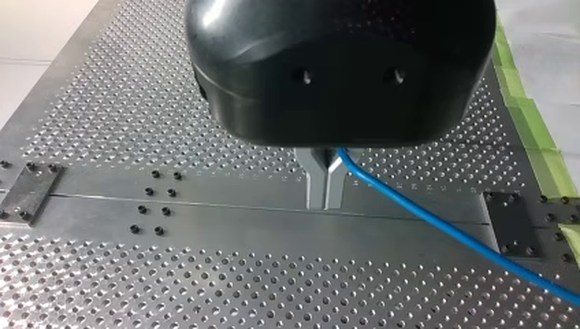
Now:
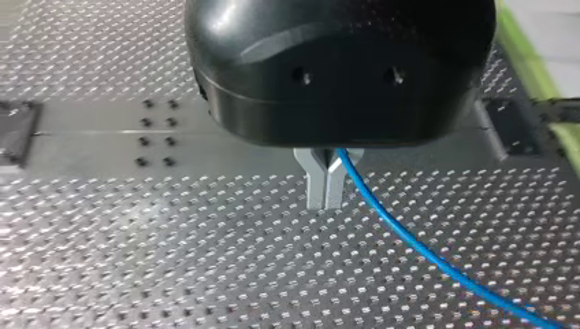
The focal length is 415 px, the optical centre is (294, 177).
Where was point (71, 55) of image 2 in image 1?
[101, 125]
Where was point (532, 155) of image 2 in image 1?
[533, 258]
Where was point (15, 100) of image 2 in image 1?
[43, 163]
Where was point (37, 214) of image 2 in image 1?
[32, 270]
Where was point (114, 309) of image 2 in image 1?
out of view
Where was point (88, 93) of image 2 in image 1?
[107, 161]
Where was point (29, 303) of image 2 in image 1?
out of view
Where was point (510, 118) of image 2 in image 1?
[514, 215]
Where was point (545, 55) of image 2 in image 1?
[564, 150]
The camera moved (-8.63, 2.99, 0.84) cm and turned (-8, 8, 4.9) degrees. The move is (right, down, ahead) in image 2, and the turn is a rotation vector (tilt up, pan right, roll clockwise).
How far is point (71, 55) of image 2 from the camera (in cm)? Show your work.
In image 1: (101, 125)
Lens distortion: small
Without the rotation = (101, 125) rotated by (8, -8, -4.9) degrees = (12, 79)
Shift in x = 12 − 71 = -59 px
Pixels from centre = 12 − 294 = -282 px
Depth = (focal length × move right − pixels from centre × move ahead) ÷ shift = (415 × (-8.63) − (-282) × 0.84) ÷ (-59) = (-3581.45 − (-236.88)) ÷ (-59) = -3344.57 ÷ (-59) = 56.7 cm
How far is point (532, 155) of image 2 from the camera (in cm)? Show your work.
In image 1: (533, 258)
Lens distortion: small
Without the rotation = (533, 258) rotated by (8, -8, -4.9) degrees = (462, 179)
Shift in x = 462 − 532 = -70 px
Pixels from centre = 462 − 294 = 168 px
Depth = (focal length × move right − pixels from centre × move ahead) ÷ shift = (415 × (-8.63) − 168 × 0.84) ÷ (-70) = (-3581.45 − 141.12) ÷ (-70) = -3722.57 ÷ (-70) = 53.2 cm
